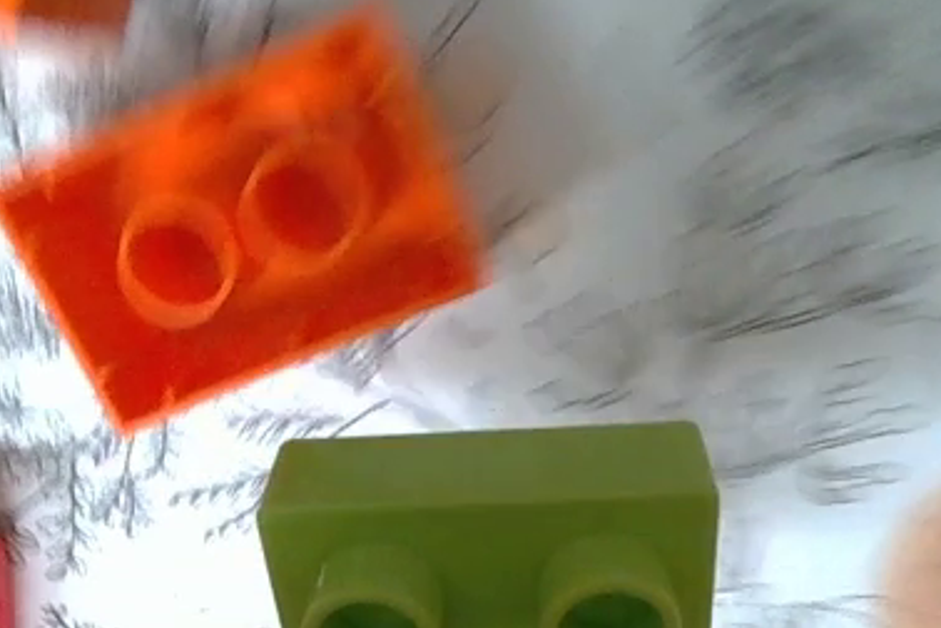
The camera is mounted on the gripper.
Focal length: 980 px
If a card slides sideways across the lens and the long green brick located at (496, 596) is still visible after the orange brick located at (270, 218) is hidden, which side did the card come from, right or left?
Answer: left
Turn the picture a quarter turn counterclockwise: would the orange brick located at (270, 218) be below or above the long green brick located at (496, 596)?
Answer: below
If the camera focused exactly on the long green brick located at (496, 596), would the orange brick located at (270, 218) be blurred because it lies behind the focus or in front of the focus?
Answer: behind the focus
